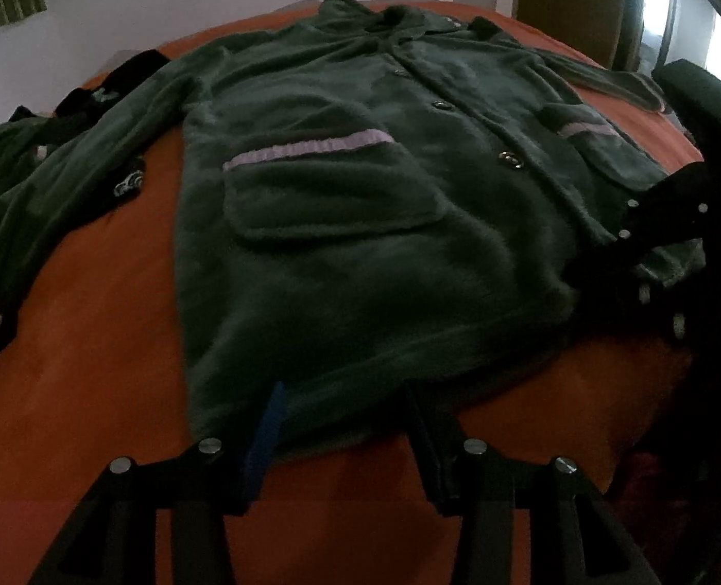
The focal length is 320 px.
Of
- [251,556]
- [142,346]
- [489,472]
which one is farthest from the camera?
[142,346]

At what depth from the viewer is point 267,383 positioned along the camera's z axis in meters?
0.13

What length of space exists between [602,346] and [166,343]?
0.813ft

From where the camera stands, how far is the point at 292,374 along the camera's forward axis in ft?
0.43

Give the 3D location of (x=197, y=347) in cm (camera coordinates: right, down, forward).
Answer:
(-8.0, 2.7, 13.9)

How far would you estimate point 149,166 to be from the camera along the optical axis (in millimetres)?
242

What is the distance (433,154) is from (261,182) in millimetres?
127

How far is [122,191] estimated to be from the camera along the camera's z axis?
211 millimetres

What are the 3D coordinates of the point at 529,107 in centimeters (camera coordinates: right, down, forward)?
(19.6, -21.1, 27.9)

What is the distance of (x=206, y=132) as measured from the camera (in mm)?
239

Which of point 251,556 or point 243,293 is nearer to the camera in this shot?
point 251,556

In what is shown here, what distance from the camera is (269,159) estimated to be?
0.20 metres

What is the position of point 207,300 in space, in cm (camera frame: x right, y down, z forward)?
(-7.8, 0.4, 14.9)

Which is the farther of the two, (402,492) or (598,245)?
(598,245)

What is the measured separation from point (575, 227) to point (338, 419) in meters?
0.19

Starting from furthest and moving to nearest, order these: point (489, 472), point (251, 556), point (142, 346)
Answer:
point (142, 346) → point (251, 556) → point (489, 472)

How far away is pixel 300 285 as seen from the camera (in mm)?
152

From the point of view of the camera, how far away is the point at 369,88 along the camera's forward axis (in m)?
0.28

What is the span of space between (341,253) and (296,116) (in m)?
0.16

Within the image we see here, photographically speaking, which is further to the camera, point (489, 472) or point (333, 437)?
point (333, 437)

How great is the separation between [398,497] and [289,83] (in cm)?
38.3

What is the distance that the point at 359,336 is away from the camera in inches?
5.56

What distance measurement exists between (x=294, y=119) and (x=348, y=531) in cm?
28.7
